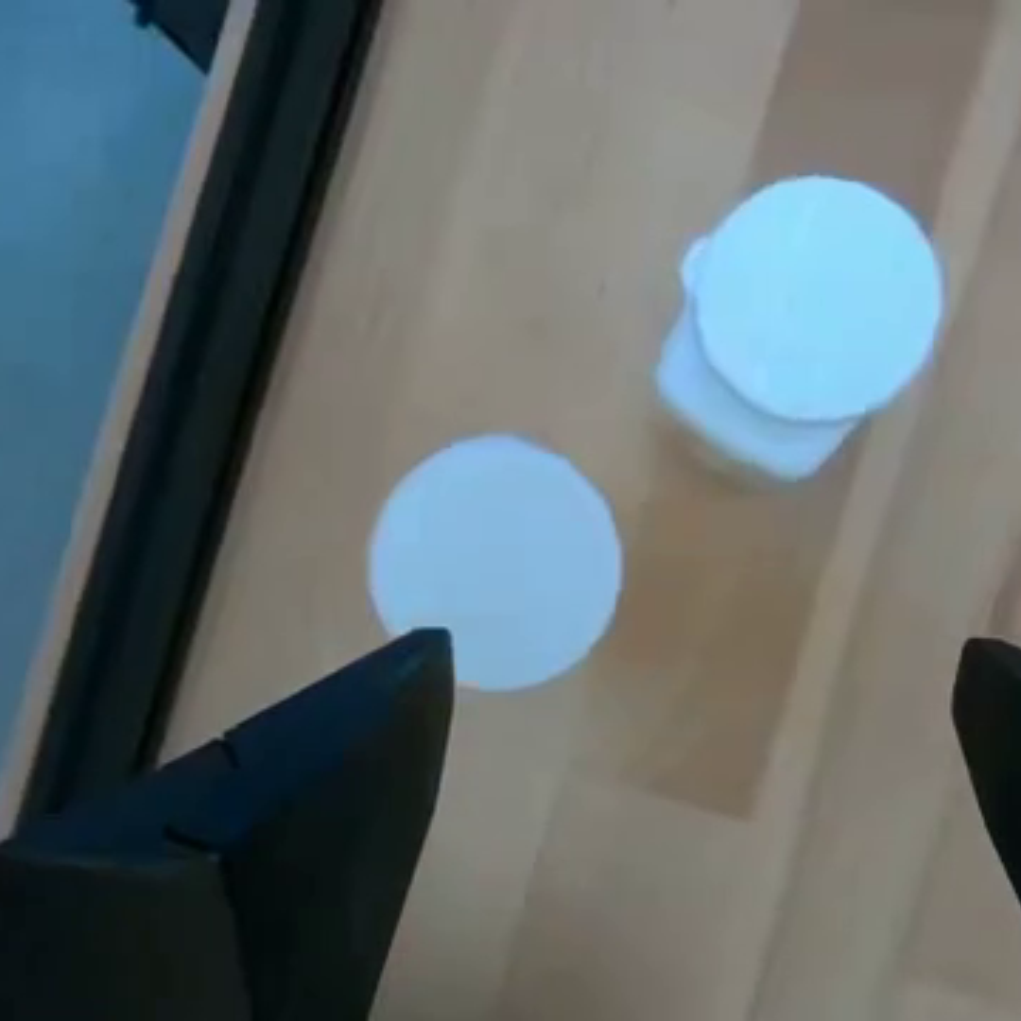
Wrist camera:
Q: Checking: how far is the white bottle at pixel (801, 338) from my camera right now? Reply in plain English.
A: Measured from the camera, the white bottle at pixel (801, 338) is 14.3 centimetres away.
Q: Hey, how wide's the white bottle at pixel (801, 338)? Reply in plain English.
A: The span of the white bottle at pixel (801, 338) from edge to edge is 5.1 centimetres.
